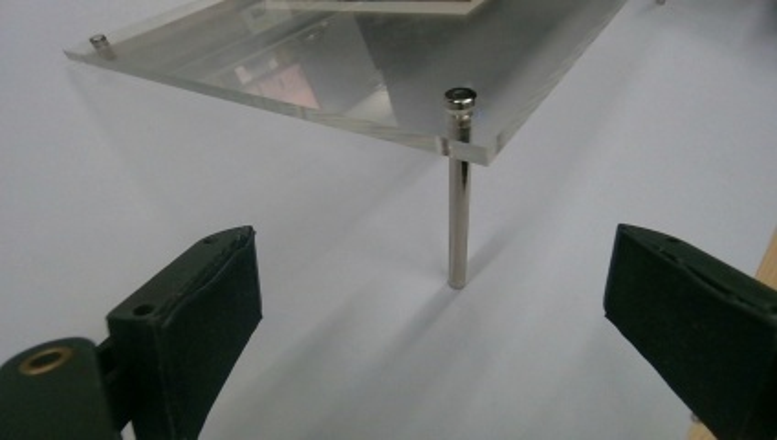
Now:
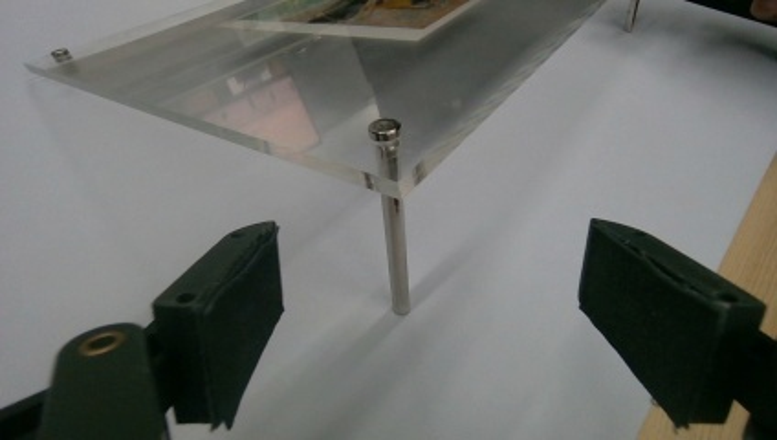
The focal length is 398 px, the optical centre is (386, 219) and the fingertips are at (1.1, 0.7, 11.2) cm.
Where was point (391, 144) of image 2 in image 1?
[465, 113]
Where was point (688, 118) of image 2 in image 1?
[730, 91]
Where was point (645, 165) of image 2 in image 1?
[687, 140]
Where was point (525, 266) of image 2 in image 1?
[574, 241]
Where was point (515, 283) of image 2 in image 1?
[566, 257]
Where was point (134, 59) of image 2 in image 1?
[168, 42]
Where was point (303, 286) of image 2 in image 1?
[357, 261]
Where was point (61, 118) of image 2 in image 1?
[103, 102]
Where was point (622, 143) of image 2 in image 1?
[662, 118]
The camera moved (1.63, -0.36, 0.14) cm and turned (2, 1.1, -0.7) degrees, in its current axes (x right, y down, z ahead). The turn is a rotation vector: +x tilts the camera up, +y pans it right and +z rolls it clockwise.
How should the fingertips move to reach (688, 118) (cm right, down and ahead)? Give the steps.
Match in image 1: (730, 91)
Lens distortion: small
Without the rotation = (730, 91) rotated by (-2, -1.1, 0.7) degrees = (715, 112)
Disparity in x = 715 - 688 = 27 px
Pixels from centre = 715 - 386 = 329 px
Depth = (focal length * move right - pixels from centre * move ahead) / disparity = (398 * 1.63 - 329 * 0.14) / 27 = (648.74 - 46.06) / 27 = 602.68 / 27 = 22.3 cm
Right of the camera ≈ 17.1 cm
Down from the camera ≈ -5.7 cm
Offset = (right, down, depth) - fingertips = (17.1, -5.7, 22.3) - (1.1, 0.7, 11.2) = (16.0, -6.4, 11.1) cm
Between the fingers? no
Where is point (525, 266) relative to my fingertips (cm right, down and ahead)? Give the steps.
Match in image 1: (574, 241)
Lens distortion: small
Without the rotation = (574, 241) rotated by (-2, -1.1, 0.7) degrees = (565, 257)
Disparity in x = 565 - 525 = 40 px
Pixels from centre = 565 - 386 = 179 px
Depth = (focal length * move right - pixels from centre * move ahead) / disparity = (398 * 1.63 - 179 * 0.14) / 40 = (648.74 - 25.06) / 40 = 623.68 / 40 = 15.6 cm
Right of the camera = (x - centre x) * depth / focal length = (525 - 386) * 15.6 / 398 = 5.4 cm
Down from the camera = (y - centre y) * depth / focal length = (266 - 219) * 15.6 / 398 = 1.8 cm
Offset = (right, down, depth) - fingertips = (5.4, 1.8, 15.6) - (1.1, 0.7, 11.2) = (4.3, 1.1, 4.4) cm
Between the fingers? no
